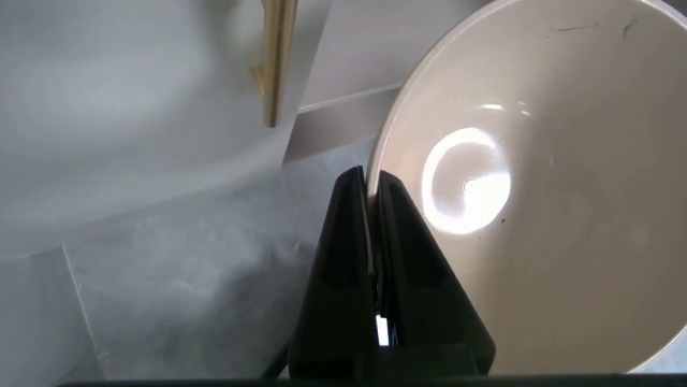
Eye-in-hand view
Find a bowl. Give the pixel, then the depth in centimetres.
537,183, 16 cm
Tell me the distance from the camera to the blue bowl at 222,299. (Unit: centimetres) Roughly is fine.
blue bowl not visible
